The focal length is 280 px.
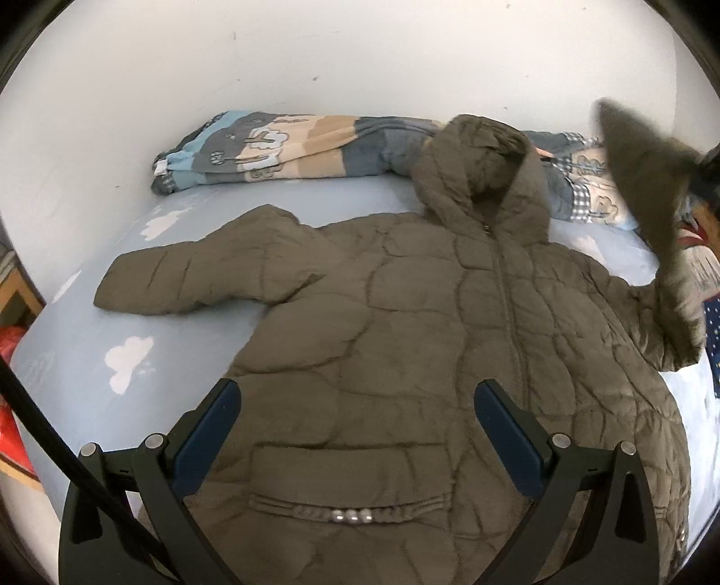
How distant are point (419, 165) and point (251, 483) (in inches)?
19.37

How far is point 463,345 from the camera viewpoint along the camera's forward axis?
0.795 ft

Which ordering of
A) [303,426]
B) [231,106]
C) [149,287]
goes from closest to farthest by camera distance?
1. [303,426]
2. [149,287]
3. [231,106]

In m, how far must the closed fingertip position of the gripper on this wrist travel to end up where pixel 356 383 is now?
0.087

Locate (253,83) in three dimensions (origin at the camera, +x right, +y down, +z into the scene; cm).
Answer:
(-45.2, -93.7, 85.9)

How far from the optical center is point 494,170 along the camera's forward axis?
0.472 metres

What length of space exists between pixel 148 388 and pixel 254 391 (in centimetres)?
16.7

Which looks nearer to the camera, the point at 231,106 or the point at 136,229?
the point at 136,229

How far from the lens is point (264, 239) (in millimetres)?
326

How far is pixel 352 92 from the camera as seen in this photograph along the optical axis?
84.9cm

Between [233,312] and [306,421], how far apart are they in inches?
7.62

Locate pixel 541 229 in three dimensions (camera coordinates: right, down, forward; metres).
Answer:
(0.312, -0.123, 0.387)

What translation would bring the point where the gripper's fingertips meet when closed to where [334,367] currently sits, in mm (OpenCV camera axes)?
(-20, 20, 94)

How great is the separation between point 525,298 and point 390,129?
19.11 inches

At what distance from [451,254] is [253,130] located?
68.6 centimetres

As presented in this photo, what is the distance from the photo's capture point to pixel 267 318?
0.266 m

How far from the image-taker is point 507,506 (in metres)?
0.133

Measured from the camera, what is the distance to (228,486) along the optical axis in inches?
5.92

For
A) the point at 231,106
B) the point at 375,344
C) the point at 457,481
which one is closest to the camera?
the point at 457,481

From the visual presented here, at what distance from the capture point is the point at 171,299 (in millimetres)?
316

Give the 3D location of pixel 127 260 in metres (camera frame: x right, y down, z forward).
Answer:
(-0.422, -0.075, 0.373)

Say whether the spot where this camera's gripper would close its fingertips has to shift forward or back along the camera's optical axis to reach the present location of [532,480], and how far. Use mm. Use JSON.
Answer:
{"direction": "back", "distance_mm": 75}

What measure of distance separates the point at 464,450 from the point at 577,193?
0.625 meters

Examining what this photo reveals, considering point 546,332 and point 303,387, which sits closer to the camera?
point 303,387

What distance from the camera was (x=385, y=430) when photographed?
0.184m

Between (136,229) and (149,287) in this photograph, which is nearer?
(149,287)

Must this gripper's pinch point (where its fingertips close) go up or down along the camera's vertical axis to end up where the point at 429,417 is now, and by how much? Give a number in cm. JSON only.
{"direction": "down", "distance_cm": 5.2}
